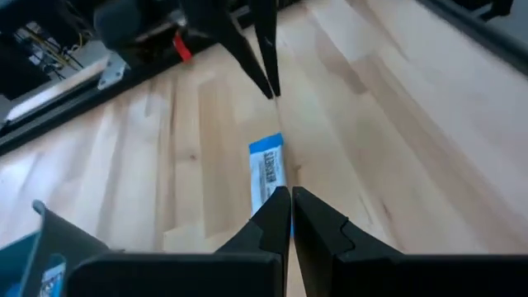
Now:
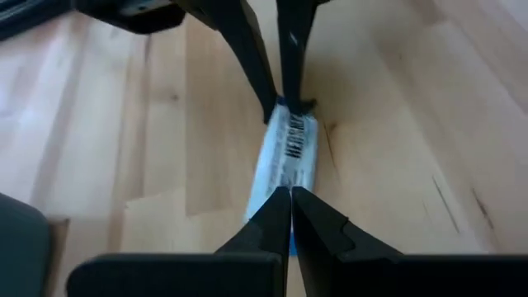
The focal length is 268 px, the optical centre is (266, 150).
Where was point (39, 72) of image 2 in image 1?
[92, 146]
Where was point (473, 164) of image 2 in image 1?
[381, 184]
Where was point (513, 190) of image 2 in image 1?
[403, 198]
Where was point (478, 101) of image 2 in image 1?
[385, 144]
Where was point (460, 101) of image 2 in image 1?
[375, 145]
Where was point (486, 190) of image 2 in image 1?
[388, 200]
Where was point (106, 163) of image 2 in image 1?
[148, 208]
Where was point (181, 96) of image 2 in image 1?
[198, 156]
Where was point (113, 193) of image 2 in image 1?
[154, 228]
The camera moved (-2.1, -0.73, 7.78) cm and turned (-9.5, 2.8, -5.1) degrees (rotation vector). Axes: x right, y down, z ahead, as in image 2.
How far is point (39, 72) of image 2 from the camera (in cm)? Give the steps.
In image 1: (92, 146)
Lens distortion: small
Without the rotation = (92, 146) rotated by (9.5, -2.8, 5.1) degrees = (72, 83)
Parallax in x = 72 − 39 = 33 px
Pixels from centre = 72 − 266 = -194 px
Depth = (focal length × move right − pixels from centre × move ahead) ÷ parallax = (268 × (-2.1) − (-194) × 7.78) ÷ 33 = (-562.8 − (-1509.32)) ÷ 33 = 946.52 ÷ 33 = 28.7 cm
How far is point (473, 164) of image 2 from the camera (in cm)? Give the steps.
In image 1: (381, 184)
Lens distortion: small
Without the rotation = (381, 184) rotated by (9.5, -2.8, 5.1) degrees = (363, 148)
Parallax in x = 363 − 473 = -110 px
Pixels from centre = 363 − 266 = 97 px
Depth = (focal length × move right − pixels from centre × move ahead) ÷ parallax = (268 × (-2.1) − 97 × 7.78) ÷ (-110) = (-562.8 − 754.66) ÷ (-110) = -1317.46 ÷ (-110) = 12.0 cm
